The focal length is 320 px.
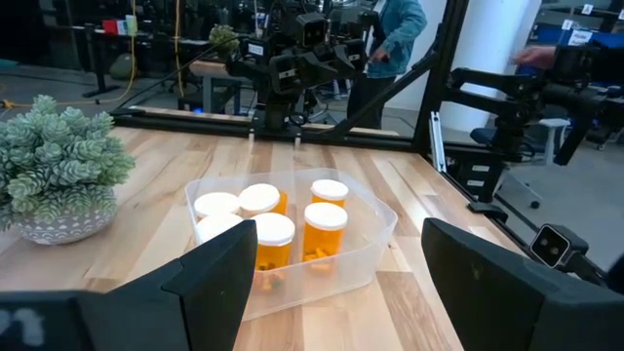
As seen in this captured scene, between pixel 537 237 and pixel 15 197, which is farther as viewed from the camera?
pixel 537 237

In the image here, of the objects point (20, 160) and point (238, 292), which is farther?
point (20, 160)

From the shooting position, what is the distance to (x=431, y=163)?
0.753 metres

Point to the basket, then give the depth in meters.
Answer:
(359,261), 0.325 meters

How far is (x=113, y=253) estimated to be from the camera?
0.348 m

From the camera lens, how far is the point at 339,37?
1.926 ft

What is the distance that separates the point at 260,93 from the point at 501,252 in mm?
718

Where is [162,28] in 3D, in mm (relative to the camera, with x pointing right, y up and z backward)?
(-1787, 1765, -3674)

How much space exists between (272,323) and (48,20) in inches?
200.30

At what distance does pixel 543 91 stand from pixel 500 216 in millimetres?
387

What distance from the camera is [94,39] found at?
3.682 meters

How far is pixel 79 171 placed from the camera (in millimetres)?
294

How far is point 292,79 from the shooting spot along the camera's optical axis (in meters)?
0.563

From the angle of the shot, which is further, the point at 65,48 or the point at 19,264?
the point at 65,48

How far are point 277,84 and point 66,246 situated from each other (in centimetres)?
38.0

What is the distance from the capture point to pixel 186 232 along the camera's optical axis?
1.306 feet

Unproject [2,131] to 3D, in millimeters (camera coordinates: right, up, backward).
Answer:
(-294, 45, -295)

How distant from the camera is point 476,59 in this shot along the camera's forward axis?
3.547 meters
